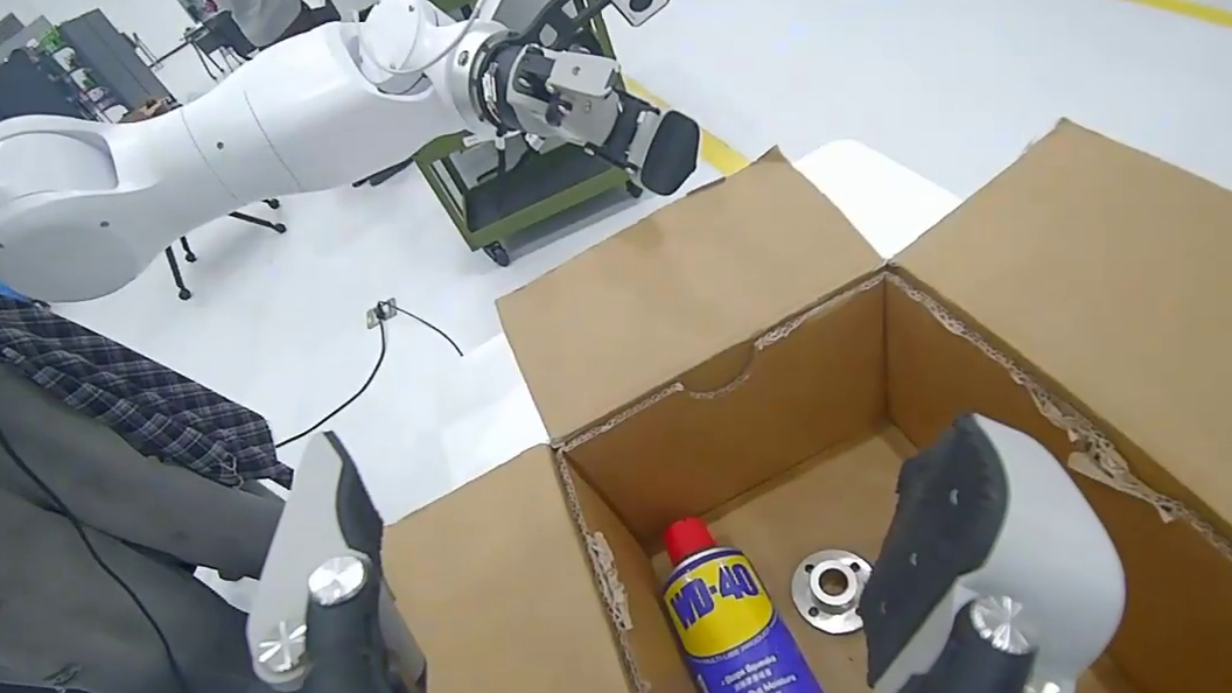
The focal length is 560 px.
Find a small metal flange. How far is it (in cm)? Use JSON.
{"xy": [831, 581], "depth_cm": 38.1}
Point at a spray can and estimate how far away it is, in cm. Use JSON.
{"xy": [754, 679], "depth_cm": 30.7}
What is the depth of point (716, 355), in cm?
33.5
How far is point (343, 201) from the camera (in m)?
2.485
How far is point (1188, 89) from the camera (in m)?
1.393
